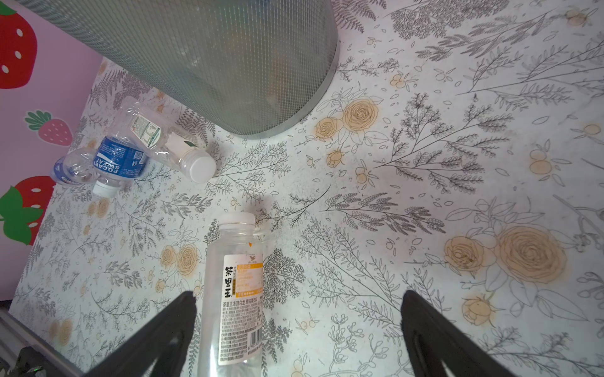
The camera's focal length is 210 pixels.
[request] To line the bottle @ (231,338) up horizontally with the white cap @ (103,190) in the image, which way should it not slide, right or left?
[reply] Right
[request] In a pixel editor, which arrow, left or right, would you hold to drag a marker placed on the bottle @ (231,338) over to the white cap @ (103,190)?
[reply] Left
